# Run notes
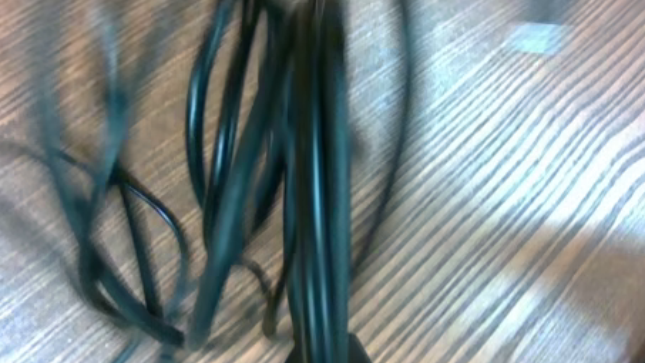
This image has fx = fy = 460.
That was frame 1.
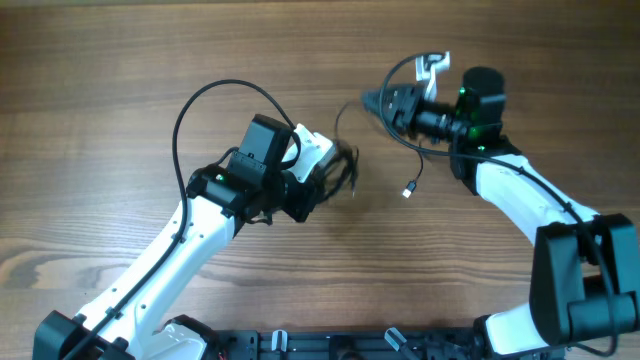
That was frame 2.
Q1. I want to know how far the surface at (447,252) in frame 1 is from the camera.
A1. 0.264 m

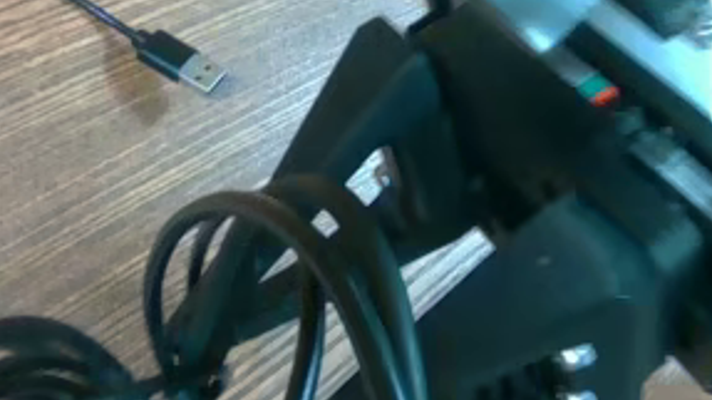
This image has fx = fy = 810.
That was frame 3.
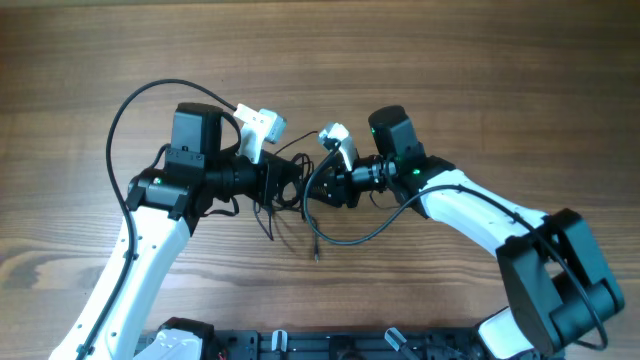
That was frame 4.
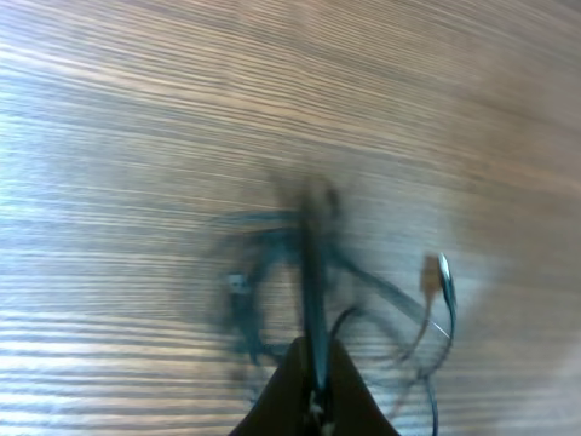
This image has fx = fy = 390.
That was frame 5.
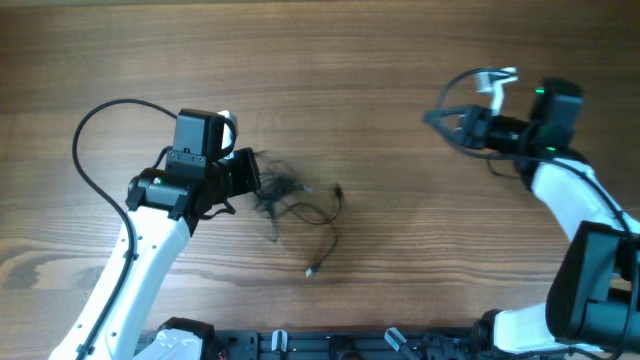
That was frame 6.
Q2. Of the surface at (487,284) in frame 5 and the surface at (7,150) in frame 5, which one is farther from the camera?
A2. the surface at (487,284) in frame 5

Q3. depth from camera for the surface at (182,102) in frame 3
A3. 0.302 m

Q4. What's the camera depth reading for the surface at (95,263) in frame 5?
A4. 0.217 m

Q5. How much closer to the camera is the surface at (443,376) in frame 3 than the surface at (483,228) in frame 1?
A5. 0.141 m

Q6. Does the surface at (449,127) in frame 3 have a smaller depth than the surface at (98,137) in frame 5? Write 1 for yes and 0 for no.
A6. 1

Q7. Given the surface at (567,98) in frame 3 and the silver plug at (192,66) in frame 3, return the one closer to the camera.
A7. the surface at (567,98) in frame 3

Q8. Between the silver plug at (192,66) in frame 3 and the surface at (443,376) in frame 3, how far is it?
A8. 0.202 m

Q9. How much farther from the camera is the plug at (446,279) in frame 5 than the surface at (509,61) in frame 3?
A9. 0.134 m

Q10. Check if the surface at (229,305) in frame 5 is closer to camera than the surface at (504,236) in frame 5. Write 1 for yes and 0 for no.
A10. 1

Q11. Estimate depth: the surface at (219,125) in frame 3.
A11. 0.308 m

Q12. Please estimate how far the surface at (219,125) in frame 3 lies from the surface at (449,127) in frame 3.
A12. 0.156 m

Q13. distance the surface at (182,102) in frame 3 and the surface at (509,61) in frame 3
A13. 0.180 m

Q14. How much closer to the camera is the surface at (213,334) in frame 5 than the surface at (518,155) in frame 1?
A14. 0.053 m

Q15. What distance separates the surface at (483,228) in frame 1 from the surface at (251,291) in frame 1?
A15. 0.142 m

